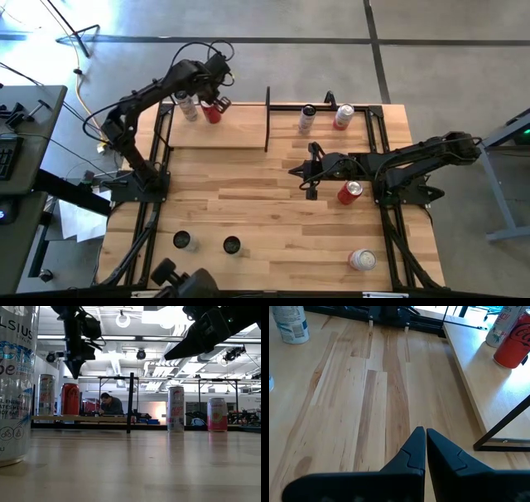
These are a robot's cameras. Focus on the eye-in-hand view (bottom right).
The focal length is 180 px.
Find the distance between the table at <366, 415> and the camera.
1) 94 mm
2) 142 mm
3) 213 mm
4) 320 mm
4) 320 mm
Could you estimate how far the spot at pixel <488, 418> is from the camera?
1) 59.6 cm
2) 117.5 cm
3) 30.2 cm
3) 30.2 cm
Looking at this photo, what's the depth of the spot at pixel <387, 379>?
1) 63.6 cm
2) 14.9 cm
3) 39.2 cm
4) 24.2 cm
3) 39.2 cm
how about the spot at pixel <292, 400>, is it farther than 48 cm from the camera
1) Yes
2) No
2) No
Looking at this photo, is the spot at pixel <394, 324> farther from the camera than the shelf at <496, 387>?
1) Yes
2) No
1) Yes
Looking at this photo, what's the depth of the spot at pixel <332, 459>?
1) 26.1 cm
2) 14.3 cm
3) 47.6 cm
1) 26.1 cm
